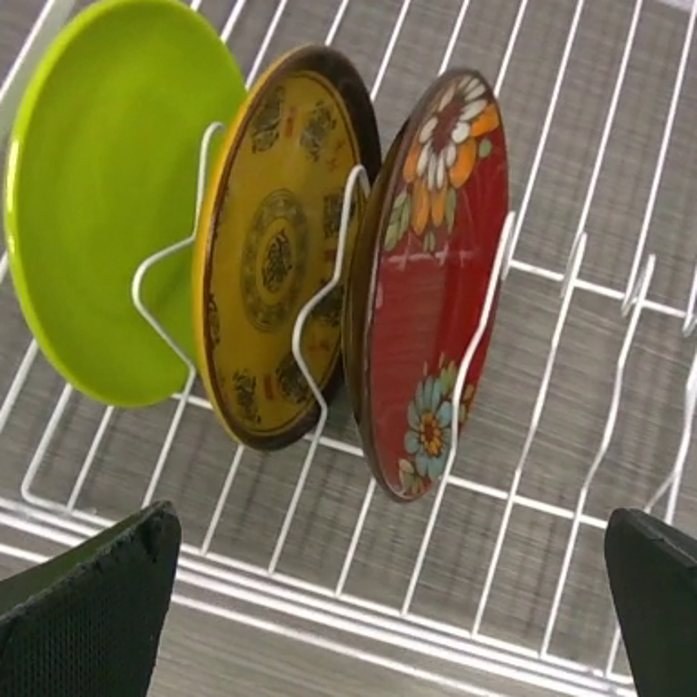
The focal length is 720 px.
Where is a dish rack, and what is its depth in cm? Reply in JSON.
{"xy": [674, 147], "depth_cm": 38.5}
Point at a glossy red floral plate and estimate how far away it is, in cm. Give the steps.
Position in the image: (443, 198)
Opposite edges: (374, 474), (468, 69)
Span in the image = sqrt((468 - 374)^2 + (474 - 69)^2) = 416 px
Physical span: about 14.0 cm
Depth = focal length * physical span / span in the image = 720 * 14.0 / 416 = 24.2 cm
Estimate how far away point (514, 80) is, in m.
0.386
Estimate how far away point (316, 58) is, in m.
0.242
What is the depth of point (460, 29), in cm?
39.0
